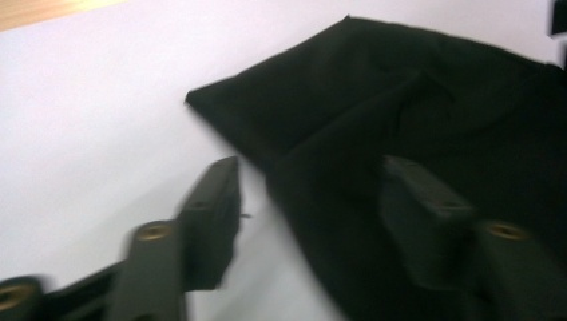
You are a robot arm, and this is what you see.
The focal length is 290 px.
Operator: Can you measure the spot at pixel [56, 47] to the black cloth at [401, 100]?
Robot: Just about 8.8 inches.
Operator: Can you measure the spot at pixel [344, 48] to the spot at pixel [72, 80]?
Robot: Just about 6.9 inches.
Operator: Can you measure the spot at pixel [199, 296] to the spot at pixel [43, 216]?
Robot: Just about 3.1 inches.
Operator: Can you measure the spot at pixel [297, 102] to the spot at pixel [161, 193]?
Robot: Just about 3.6 inches.
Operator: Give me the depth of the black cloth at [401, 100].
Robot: 7.1 inches, roughly.
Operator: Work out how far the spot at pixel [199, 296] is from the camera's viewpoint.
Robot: Roughly 4.6 inches from the viewpoint.
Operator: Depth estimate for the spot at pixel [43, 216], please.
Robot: That's 5.0 inches.
